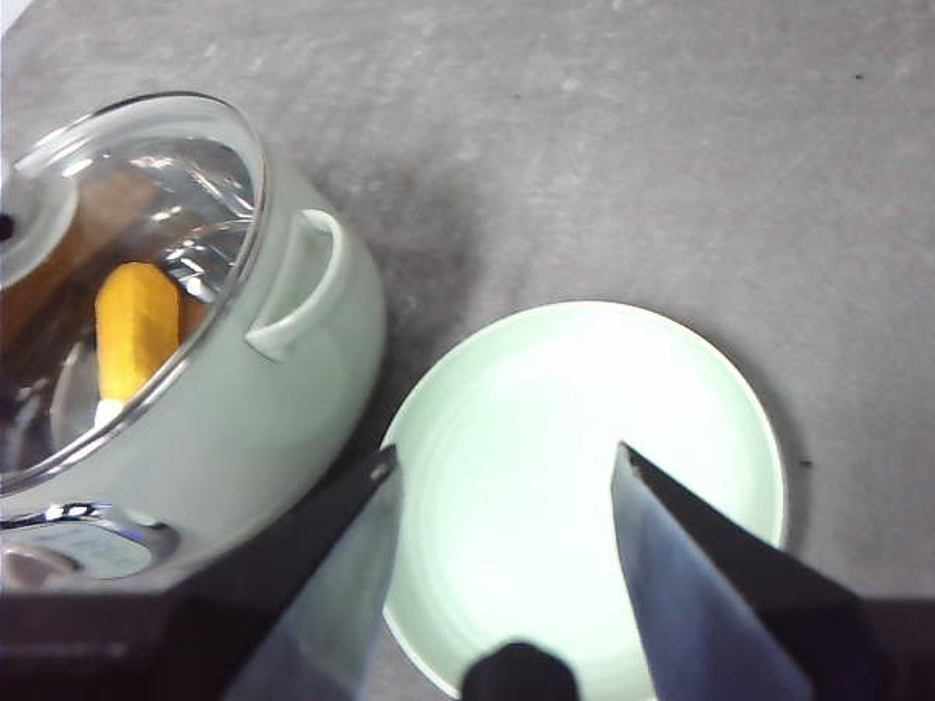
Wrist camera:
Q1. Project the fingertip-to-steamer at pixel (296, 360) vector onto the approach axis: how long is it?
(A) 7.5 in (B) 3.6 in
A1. (A)

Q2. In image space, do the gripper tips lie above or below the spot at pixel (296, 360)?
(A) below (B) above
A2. (A)

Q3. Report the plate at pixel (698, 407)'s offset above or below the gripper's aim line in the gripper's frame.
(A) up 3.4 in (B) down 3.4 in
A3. (B)

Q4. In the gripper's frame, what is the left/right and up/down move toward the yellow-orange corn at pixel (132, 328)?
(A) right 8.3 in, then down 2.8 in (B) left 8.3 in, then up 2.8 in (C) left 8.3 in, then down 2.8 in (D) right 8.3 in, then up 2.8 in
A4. (C)

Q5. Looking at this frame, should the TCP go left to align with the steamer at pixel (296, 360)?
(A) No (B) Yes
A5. (B)

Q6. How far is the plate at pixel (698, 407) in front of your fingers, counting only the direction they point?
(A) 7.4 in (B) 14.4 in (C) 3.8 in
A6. (A)

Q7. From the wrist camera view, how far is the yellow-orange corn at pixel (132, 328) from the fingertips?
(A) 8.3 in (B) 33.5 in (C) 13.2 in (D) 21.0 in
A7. (C)

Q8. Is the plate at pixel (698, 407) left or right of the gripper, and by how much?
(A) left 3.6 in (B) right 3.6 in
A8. (B)

